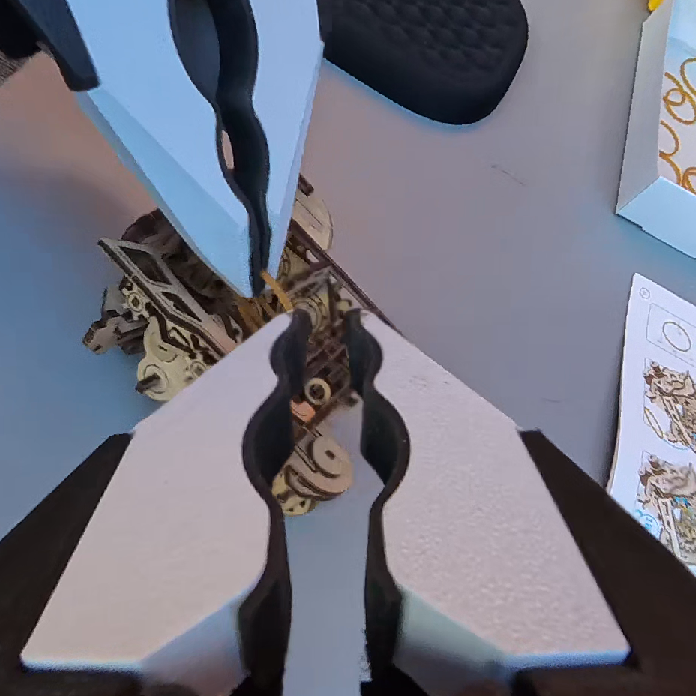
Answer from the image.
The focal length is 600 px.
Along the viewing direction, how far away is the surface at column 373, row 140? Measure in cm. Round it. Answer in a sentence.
The estimated depth of the surface at column 373, row 140 from the camera is 31 cm.
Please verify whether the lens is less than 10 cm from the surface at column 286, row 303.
No
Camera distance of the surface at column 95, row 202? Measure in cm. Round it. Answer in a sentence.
Looking through the camera, the surface at column 95, row 202 is about 24 cm away.
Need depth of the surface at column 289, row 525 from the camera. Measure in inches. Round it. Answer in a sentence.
The surface at column 289, row 525 has a depth from the camera of 9 in.
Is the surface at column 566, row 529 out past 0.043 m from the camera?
Yes
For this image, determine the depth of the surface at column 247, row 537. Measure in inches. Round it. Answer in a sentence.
The surface at column 247, row 537 appears at a camera distance of 3 in.
